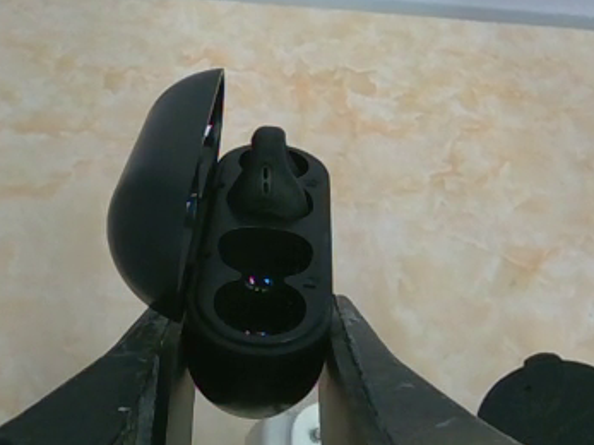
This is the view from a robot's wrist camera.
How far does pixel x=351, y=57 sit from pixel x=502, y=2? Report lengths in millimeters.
It's about 200 mm.
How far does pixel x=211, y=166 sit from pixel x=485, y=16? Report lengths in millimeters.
It's about 643 mm.
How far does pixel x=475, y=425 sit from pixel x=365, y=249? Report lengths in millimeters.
It's about 459 mm.
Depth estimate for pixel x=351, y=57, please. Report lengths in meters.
0.631 m from the camera.
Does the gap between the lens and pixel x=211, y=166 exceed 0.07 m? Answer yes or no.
yes
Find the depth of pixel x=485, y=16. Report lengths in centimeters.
Its depth is about 71.9 cm.
